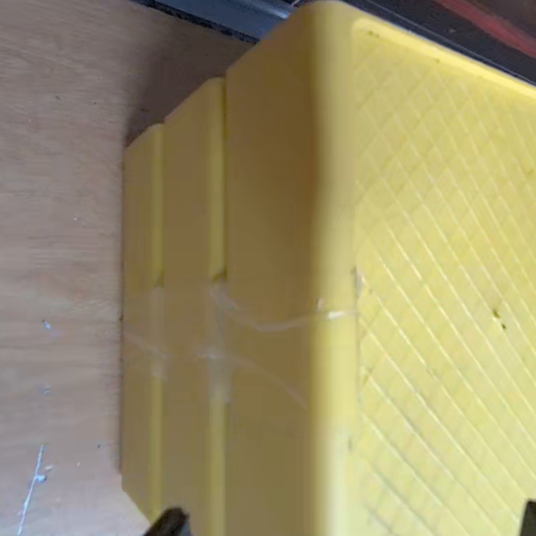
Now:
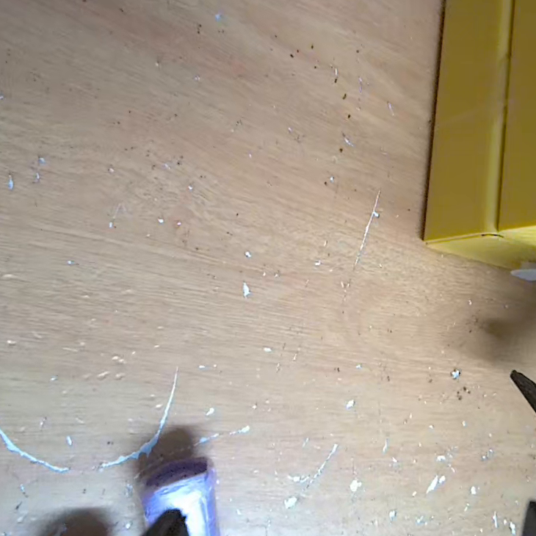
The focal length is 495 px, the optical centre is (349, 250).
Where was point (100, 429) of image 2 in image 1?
out of view
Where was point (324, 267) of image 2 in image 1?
out of view
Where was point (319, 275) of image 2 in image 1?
out of view
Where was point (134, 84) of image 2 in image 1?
out of view
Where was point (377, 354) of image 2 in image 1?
out of view
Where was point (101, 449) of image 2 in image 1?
out of view
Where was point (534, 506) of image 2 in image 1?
on the gripper
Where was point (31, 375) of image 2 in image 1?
out of view
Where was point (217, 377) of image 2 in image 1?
out of view
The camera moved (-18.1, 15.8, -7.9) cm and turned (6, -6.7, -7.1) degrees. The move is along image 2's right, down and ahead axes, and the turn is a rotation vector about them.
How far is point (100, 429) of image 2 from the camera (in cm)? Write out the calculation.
Match in image 1: out of view, so can't triangulate
Depth by eye ≈ 26.3 cm
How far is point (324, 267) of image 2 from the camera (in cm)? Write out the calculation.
Match in image 1: out of view, so can't triangulate
Depth by eye ≈ 34.6 cm
